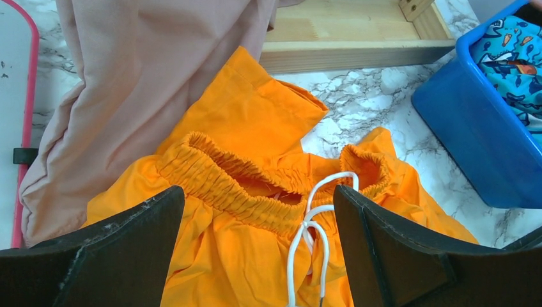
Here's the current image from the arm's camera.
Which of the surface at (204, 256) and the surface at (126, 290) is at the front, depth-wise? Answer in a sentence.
That's the surface at (126, 290).
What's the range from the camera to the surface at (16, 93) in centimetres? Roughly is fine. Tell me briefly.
24cm, roughly.
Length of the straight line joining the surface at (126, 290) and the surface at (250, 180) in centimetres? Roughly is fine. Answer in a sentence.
The distance is about 18cm.
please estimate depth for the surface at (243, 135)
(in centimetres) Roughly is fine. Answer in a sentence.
It's roughly 31cm from the lens.
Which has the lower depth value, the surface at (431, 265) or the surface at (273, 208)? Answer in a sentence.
The nearer one is the surface at (431, 265).
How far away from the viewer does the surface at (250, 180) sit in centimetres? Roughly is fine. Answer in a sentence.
It's roughly 27cm from the lens.
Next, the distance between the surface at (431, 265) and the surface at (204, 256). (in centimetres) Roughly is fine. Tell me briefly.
Estimated: 22cm.
